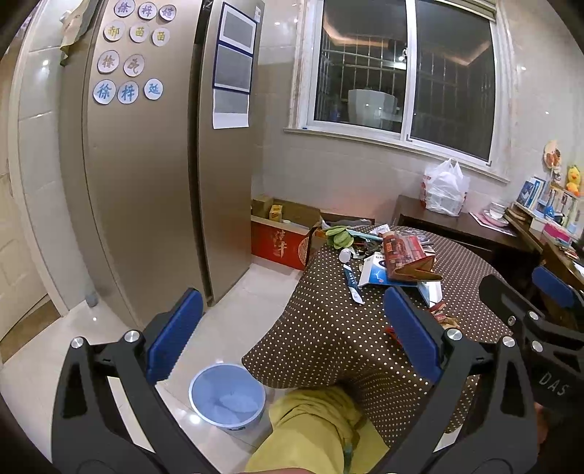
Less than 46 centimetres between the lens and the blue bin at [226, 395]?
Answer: no
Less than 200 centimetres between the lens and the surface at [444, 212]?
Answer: yes
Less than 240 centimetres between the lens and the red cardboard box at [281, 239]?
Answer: yes
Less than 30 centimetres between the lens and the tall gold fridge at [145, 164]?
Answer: no
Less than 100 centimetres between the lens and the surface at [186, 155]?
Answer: yes
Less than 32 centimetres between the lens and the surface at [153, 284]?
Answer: no
